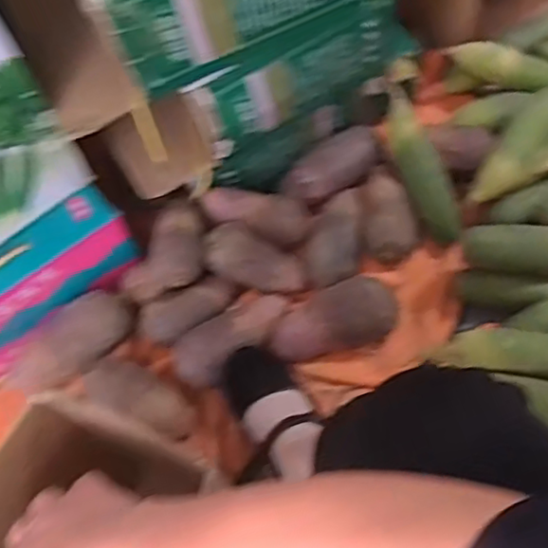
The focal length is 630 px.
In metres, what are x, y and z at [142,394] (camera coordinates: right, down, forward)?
(-0.155, 0.145, 0.756)

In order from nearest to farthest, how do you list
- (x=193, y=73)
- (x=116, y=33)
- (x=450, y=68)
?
(x=116, y=33) < (x=193, y=73) < (x=450, y=68)

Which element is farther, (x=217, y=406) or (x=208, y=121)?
(x=217, y=406)

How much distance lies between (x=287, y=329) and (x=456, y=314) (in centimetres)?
23.2

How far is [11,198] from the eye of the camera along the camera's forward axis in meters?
0.752

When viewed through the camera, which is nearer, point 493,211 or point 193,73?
point 193,73

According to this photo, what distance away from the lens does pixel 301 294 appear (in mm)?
835

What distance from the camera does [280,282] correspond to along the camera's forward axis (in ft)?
2.711

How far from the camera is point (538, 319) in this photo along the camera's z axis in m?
0.732

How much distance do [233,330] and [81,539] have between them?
47.6 centimetres

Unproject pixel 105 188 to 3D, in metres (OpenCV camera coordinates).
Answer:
(-0.213, -0.108, 0.837)

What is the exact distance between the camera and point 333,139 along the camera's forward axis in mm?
926

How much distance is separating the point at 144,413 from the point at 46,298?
6.96 inches

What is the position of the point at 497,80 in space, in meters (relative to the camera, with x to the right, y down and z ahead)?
(0.334, -0.289, 0.933)

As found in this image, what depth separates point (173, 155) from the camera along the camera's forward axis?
0.816m

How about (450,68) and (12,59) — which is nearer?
(12,59)

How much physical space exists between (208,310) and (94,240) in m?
0.160

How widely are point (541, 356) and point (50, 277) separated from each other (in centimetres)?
57.7

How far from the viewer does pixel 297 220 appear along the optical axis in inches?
32.99

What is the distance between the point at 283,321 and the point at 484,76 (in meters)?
0.489

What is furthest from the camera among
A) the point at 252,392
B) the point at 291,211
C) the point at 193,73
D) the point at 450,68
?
the point at 450,68

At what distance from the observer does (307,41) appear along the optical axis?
2.353ft

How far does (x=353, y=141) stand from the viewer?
90.0 centimetres
